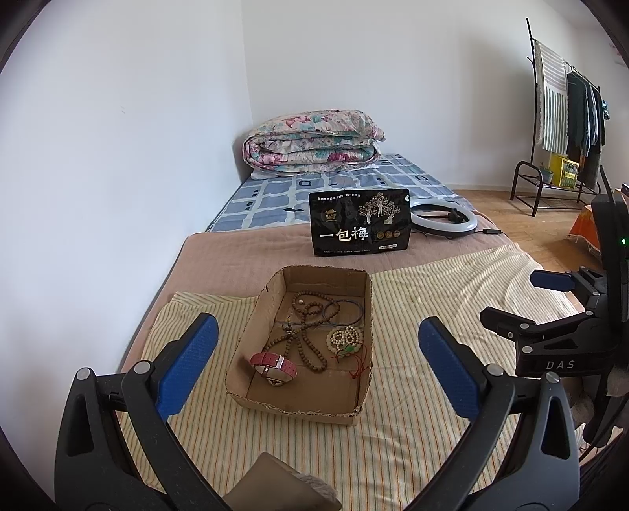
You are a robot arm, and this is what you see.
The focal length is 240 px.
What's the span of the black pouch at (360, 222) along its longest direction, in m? 0.237 m
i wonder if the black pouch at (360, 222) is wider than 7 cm yes
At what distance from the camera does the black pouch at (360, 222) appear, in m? 0.545 m
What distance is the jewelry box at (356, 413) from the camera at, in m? 0.213 m
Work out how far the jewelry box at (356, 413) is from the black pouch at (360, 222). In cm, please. 41.1 cm
